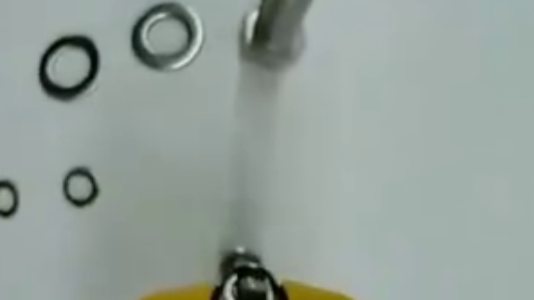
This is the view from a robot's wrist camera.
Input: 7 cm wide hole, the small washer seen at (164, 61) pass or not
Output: yes
